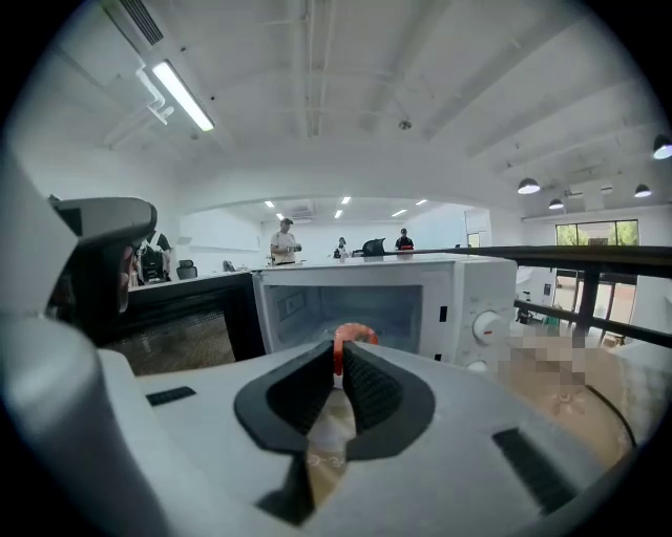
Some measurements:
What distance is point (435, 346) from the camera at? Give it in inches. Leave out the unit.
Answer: 7.7
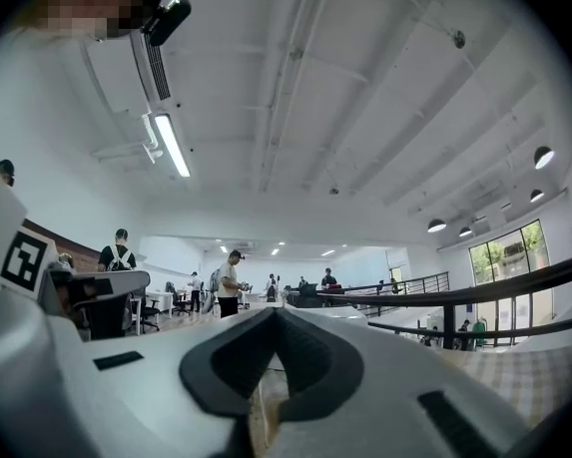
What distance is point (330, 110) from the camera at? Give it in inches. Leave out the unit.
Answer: 81.6
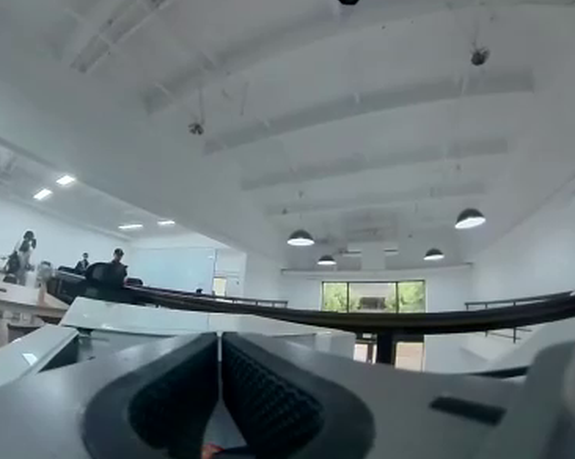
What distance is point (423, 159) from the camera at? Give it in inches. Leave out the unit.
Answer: 167.9
